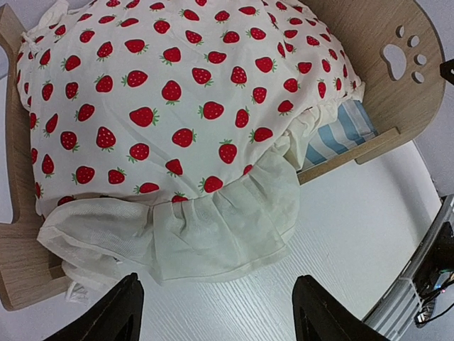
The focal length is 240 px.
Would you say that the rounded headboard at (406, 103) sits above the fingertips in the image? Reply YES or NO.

YES

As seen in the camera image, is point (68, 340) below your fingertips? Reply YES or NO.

YES

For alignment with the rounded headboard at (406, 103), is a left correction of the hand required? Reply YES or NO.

NO

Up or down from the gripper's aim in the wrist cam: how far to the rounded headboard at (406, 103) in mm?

up: 57 mm

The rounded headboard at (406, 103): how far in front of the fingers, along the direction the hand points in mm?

approximately 205 mm

